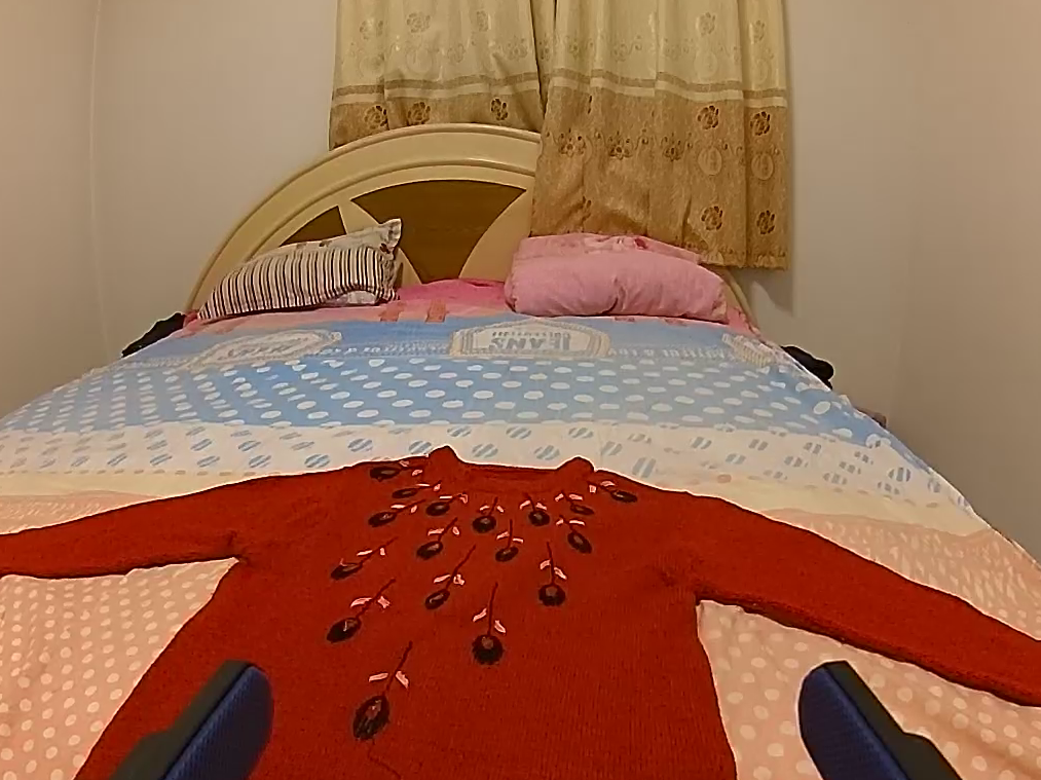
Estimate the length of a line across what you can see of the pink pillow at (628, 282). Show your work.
Physical size ≈ 54.1 cm
Edges: (510, 276), (725, 288)
Apparent size = √((725 − 510)² + (288 − 276)²) = 215 px
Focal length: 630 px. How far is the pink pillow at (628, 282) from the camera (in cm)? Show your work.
Depth = focal length × physical size / apparent size = 630 × 54.1 / 215 = 158.5 cm
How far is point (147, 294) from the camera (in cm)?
205.1
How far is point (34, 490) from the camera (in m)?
0.622
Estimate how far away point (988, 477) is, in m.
1.490
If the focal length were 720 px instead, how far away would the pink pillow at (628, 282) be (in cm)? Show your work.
Depth = focal length × physical size / apparent size = 720 × 54.1 / 215 = 181.2 cm
